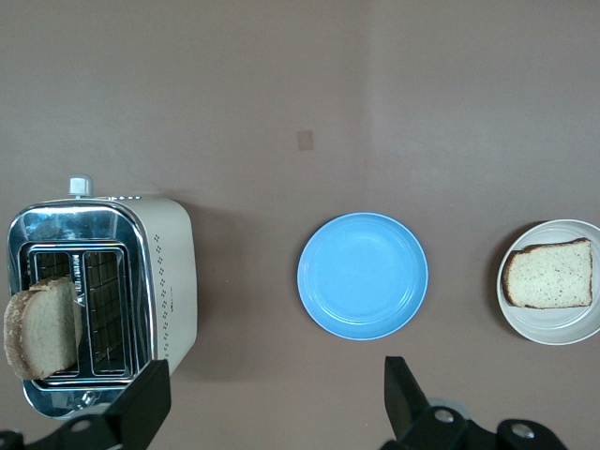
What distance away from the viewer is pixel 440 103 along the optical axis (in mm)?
548

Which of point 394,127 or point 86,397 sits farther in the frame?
point 394,127

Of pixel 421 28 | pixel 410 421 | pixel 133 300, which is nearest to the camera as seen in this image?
pixel 410 421

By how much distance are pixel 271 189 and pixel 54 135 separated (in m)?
0.340

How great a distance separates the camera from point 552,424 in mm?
600

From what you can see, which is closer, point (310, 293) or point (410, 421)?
point (410, 421)

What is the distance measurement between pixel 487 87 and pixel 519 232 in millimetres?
230

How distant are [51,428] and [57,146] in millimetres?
461

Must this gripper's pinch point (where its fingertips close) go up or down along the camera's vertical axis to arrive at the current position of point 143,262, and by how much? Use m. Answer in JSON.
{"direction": "up", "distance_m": 0.027}

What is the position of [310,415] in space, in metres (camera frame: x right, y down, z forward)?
(0.013, 0.308, 0.597)

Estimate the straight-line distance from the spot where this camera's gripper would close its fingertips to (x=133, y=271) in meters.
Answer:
0.284

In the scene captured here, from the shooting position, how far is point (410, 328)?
583mm

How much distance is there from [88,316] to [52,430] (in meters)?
0.360

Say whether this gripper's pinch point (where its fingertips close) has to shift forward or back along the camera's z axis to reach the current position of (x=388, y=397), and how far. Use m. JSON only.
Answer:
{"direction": "back", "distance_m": 0.021}

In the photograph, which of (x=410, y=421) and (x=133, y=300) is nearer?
(x=410, y=421)

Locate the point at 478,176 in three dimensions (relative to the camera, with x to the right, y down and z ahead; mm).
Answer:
(271, -81, 559)

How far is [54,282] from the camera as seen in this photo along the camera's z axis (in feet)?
1.279

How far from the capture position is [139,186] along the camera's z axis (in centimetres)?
55.7

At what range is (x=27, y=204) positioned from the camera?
22.03 inches

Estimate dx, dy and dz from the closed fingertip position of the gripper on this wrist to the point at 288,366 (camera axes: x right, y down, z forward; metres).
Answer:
(-0.014, 0.160, 0.424)

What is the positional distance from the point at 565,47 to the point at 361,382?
60.5 cm

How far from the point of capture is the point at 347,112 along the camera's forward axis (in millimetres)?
548

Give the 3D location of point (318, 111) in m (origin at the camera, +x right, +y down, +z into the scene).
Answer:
(0.023, -0.178, 0.547)

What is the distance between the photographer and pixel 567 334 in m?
0.570

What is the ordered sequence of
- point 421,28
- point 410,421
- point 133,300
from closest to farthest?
point 410,421, point 133,300, point 421,28

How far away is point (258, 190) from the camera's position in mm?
559

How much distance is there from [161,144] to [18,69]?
237 mm
